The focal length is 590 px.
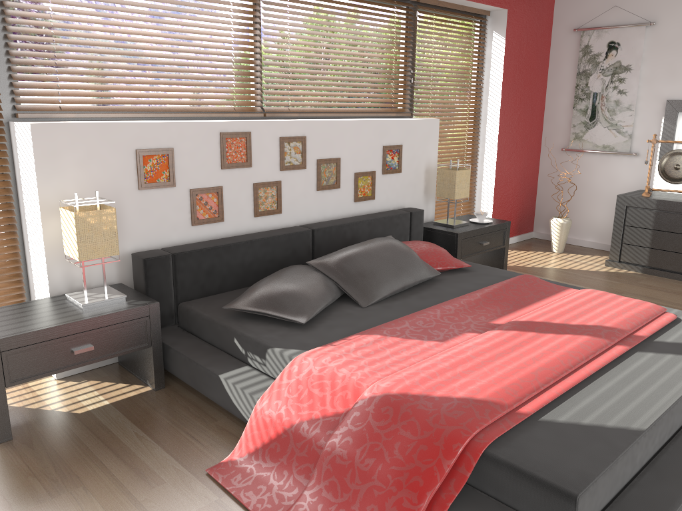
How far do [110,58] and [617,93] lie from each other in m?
4.27

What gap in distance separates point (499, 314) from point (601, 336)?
468mm

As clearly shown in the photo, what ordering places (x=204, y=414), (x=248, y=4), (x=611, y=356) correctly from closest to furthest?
(x=611, y=356) < (x=204, y=414) < (x=248, y=4)

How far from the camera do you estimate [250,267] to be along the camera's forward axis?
3.29 m

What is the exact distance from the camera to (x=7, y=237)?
283 cm

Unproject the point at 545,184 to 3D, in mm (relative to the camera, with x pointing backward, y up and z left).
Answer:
(-5879, 706, -2038)

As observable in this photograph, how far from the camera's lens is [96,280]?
289 centimetres

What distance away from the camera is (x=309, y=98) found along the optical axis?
3958 millimetres

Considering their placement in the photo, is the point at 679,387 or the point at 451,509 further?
the point at 679,387

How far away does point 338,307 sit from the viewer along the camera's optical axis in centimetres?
295

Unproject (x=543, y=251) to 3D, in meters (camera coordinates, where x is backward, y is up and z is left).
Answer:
(-5.49, 0.04, -1.88)

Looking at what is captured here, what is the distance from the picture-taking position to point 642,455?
6.05ft

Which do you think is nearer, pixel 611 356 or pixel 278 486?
pixel 278 486

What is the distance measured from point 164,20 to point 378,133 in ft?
5.12

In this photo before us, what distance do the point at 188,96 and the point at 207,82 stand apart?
0.51ft

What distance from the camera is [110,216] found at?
8.44 feet

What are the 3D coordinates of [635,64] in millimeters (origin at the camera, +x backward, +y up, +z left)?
(-5093, 1645, -2535)

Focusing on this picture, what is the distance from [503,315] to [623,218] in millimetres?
2640

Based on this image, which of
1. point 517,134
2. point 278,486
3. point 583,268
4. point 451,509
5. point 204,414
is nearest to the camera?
point 451,509

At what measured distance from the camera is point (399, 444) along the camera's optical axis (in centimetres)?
181

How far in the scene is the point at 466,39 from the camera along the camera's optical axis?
16.3 ft

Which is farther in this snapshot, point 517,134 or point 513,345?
point 517,134

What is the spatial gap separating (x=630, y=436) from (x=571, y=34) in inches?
183
